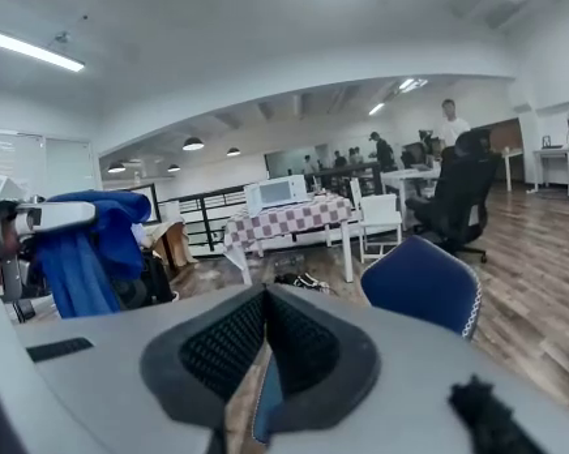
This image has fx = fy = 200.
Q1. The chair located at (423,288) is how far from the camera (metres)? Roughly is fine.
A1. Approximately 0.43 m.

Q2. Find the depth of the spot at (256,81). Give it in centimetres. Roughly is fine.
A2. Approximately 218 cm.

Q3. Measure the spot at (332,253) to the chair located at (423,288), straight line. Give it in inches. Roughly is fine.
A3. Approximately 81 in.

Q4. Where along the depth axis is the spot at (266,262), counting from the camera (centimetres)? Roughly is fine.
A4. Approximately 251 cm.

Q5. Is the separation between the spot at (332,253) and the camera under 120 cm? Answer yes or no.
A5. No.

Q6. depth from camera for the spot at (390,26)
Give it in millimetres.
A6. Approximately 1788 mm.

